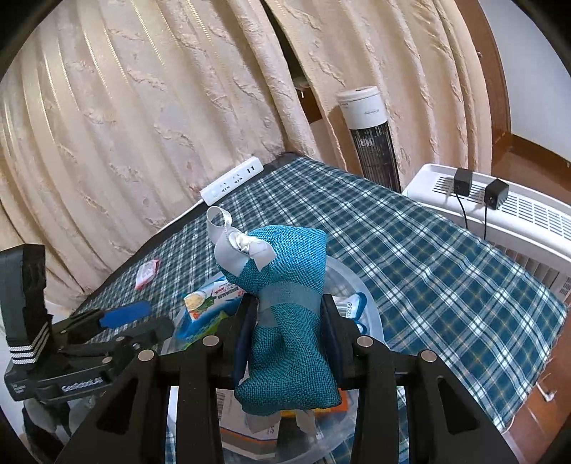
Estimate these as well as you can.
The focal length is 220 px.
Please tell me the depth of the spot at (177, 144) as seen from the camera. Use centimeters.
about 49.0 centimeters
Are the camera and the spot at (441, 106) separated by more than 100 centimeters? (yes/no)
no
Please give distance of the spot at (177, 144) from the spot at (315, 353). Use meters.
about 0.590 meters
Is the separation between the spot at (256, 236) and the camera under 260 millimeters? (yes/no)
yes
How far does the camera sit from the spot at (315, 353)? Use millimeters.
about 79 millimeters
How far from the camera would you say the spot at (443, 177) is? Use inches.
about 17.3 inches
